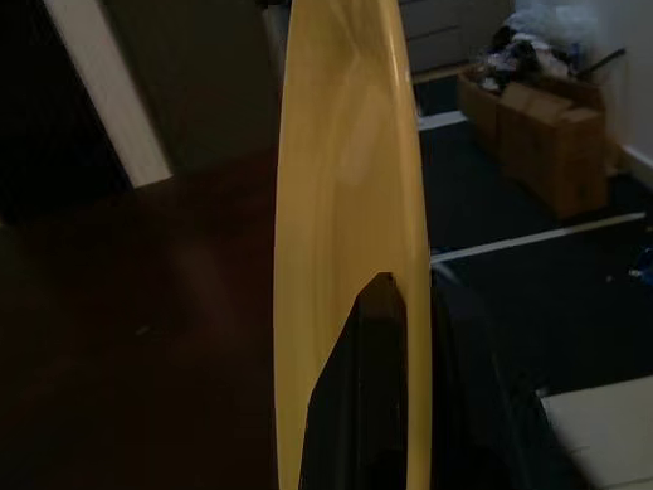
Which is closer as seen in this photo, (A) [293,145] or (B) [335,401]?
(B) [335,401]

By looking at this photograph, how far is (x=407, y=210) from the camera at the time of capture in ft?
0.239

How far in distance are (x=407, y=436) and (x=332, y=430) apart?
1.0 cm

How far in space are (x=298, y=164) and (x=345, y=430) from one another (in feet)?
0.466

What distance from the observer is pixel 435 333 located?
8.0 centimetres

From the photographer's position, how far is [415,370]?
0.235 feet

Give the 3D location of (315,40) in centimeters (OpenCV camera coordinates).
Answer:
(-0.4, -7.0, 17.2)

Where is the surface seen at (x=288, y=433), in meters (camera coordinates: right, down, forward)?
(-0.014, 0.071, 0.196)

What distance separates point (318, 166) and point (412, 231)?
0.123 meters

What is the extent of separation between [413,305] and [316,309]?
12.7cm

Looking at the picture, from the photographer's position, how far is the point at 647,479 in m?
0.820

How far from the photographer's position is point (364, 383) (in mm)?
72

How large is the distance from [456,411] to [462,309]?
18 millimetres

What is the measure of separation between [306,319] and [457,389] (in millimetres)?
133

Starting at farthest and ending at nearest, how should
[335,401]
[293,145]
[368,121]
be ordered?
[293,145] > [368,121] > [335,401]

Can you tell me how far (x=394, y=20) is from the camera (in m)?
0.078

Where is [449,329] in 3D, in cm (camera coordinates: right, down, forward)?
(1.9, 1.3, 7.9)

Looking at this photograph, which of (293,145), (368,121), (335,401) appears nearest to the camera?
(335,401)

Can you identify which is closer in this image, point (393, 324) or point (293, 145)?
point (393, 324)

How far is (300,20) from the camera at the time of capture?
176 millimetres

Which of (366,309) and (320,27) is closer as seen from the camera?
(366,309)

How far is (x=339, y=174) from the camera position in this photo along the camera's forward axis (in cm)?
17.9

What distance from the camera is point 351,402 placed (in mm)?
72
